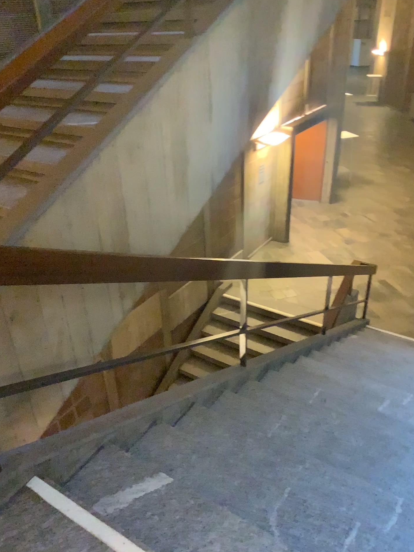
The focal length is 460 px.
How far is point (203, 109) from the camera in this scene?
240 cm

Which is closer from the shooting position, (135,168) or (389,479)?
(135,168)

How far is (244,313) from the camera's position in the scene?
3.59 metres

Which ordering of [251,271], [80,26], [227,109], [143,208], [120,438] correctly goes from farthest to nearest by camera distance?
[251,271] → [227,109] → [143,208] → [120,438] → [80,26]

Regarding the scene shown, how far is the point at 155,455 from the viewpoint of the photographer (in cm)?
208

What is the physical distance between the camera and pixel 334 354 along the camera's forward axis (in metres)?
4.39

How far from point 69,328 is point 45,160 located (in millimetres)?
1202

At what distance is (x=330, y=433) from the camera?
2.69 m

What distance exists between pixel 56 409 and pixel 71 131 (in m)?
1.69

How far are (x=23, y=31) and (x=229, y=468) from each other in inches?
150

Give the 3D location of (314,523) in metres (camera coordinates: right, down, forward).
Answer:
(0.42, 0.97, 1.82)

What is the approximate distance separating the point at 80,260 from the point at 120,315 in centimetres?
63

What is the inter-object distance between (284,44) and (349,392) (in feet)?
8.15

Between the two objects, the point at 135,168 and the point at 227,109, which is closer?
the point at 135,168

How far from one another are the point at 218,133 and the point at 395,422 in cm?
215

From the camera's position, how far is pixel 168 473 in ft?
6.49

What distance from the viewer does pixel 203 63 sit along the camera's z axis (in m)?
2.29

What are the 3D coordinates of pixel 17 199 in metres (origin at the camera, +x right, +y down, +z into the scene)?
(-0.76, -0.31, 1.85)

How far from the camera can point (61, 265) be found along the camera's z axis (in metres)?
1.56

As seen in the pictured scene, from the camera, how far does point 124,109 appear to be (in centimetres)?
196

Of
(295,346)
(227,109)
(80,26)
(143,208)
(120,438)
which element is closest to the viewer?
(80,26)

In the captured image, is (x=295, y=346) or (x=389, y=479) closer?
(x=389, y=479)

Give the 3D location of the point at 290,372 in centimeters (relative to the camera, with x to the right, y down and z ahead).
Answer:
(66, 76, 368)
